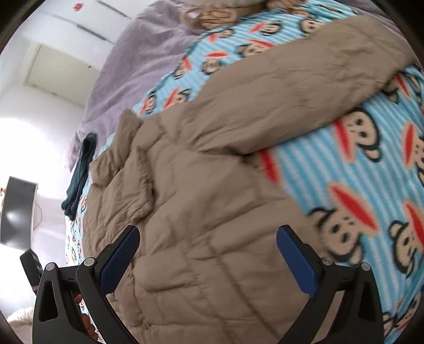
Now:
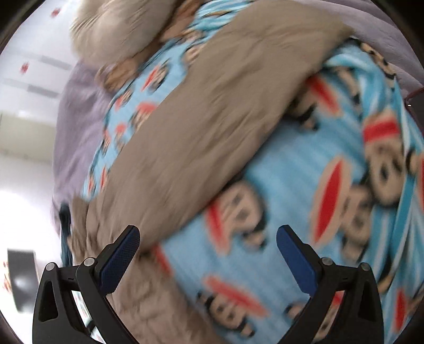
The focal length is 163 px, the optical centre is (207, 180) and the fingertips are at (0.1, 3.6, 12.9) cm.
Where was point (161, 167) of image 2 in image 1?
[302, 77]
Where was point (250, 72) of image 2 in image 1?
[365, 52]
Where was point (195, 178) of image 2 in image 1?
[337, 91]
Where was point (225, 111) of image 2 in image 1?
[350, 66]
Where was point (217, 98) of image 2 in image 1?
[343, 56]
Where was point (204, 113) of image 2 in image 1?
[335, 60]
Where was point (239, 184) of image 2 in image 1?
[360, 112]
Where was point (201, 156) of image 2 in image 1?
[338, 82]
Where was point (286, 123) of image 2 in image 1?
[381, 92]
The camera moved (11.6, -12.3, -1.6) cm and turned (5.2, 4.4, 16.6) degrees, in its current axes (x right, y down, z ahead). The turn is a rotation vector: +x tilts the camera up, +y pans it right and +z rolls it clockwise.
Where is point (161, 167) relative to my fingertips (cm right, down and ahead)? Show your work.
Match in image 1: (302, 77)
Lens distortion: too large to triangulate
Depth ≈ 18.4 cm
Right of the camera = (x − centre x) × depth ÷ focal length = (161 − 207) × 18.4 ÷ 163 = -5.2 cm
Down from the camera = (y − centre y) × depth ÷ focal length = (167 − 180) × 18.4 ÷ 163 = -1.5 cm
Offset = (right, down, depth) − fingertips = (-5.2, -1.5, 18.4) − (0.1, 3.6, 12.9) = (-5.3, -5.1, 5.5) cm
Would closing now pinch that exact spot? no
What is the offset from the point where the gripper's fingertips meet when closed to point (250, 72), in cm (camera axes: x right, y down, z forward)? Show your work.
Match in image 1: (365, 52)
Lens distortion: too large to triangulate
Depth ≈ 13.5 cm
Right of the camera ≈ 4.4 cm
Down from the camera ≈ -11.0 cm
Offset = (right, down, depth) − fingertips = (4.4, -11.0, 13.5) − (0.1, 3.6, 12.9) = (4.3, -14.6, 0.6) cm
Would closing now pinch that exact spot? no
